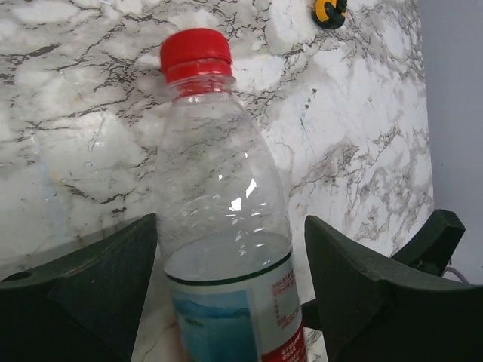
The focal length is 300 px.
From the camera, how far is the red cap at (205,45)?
12.5cm.
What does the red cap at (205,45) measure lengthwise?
3.0cm.
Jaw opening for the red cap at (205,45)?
1.9cm.
